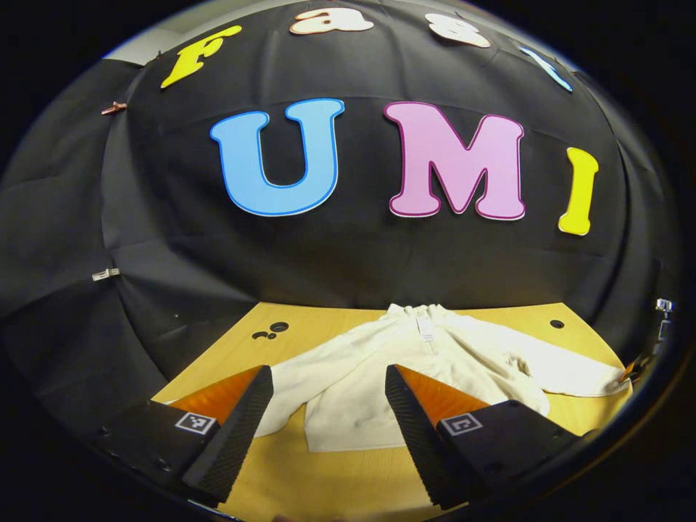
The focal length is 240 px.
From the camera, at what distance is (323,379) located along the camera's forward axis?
0.383m

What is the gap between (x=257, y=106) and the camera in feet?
1.305

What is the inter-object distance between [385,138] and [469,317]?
1.749 feet

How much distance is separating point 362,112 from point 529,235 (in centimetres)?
51.1

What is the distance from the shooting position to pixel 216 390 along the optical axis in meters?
0.094

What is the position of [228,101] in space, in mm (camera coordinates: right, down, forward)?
(-288, -459, 390)

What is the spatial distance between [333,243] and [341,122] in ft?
1.038

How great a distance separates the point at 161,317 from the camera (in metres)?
0.576

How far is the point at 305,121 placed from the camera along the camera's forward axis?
1.335ft

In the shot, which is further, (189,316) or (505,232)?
(189,316)

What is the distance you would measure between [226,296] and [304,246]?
0.371m

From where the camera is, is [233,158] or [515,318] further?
[515,318]

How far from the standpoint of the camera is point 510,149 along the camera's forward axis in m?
0.366

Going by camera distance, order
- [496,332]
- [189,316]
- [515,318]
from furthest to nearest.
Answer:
[189,316]
[515,318]
[496,332]

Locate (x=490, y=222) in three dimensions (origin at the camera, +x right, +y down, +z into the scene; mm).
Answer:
(331, -101, 459)

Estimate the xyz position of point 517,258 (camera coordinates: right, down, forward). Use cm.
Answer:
(44.5, -1.0, 49.1)

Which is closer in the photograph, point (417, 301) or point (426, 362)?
point (426, 362)

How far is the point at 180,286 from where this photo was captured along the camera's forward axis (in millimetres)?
619

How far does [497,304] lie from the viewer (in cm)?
58.5

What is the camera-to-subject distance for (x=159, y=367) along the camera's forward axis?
1.768 feet

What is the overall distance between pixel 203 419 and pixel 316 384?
1.167 feet

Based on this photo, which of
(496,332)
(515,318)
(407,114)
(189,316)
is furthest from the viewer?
(189,316)

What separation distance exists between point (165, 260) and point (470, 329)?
0.917m
